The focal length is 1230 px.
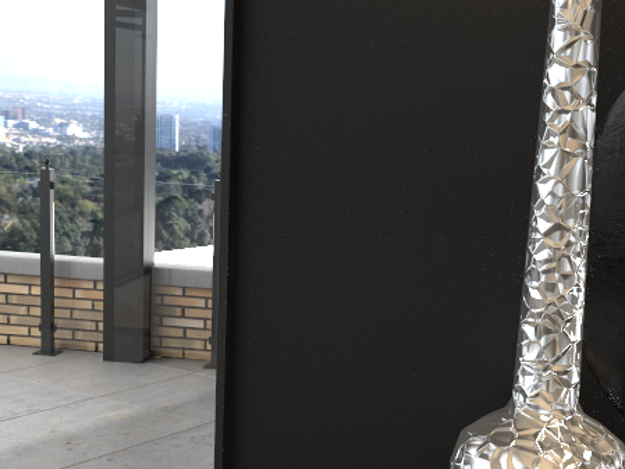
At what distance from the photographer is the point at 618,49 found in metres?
2.52

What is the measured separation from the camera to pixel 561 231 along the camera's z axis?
217 centimetres

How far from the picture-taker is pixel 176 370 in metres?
2.81

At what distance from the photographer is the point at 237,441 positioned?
2.81 metres

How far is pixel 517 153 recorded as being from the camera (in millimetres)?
2594

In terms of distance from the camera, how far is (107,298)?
2.83 metres

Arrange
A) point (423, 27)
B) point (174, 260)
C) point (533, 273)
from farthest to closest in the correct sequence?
point (174, 260) > point (423, 27) > point (533, 273)

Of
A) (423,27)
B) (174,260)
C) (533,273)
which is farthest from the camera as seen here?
(174,260)

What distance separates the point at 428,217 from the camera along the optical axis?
2652 millimetres

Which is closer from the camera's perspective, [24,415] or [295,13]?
[295,13]

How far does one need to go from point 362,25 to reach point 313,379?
2.55ft

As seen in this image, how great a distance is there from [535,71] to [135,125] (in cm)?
88

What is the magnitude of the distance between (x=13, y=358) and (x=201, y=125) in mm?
702

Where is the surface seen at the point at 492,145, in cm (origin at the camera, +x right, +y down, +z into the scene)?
(38, -19, 260)

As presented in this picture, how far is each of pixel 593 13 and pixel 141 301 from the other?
1.22m

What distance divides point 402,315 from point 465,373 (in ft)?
0.62

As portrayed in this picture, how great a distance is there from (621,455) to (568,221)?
0.44m

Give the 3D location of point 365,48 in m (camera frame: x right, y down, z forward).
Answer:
(0.11, -0.39, 2.64)

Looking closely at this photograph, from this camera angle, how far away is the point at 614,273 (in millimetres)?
2544

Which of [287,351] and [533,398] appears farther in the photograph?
[287,351]

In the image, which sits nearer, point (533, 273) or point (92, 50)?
point (533, 273)

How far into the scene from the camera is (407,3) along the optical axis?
2613 millimetres

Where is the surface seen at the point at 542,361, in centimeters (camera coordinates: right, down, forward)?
(42, 23, 220)
